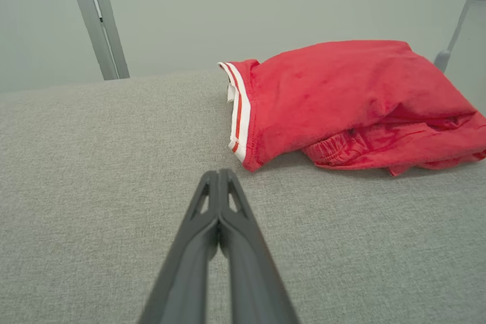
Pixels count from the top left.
**Edge to edge, how wide is the garment at (354, 101)? A rough figure will do. Say it as you would aloud.**
Twenty-one centimetres

**Please tell me the depth of the garment at (354, 101) as seen from the camera. A rough figure will do. Say it as you would aloud.**
Twenty-three centimetres

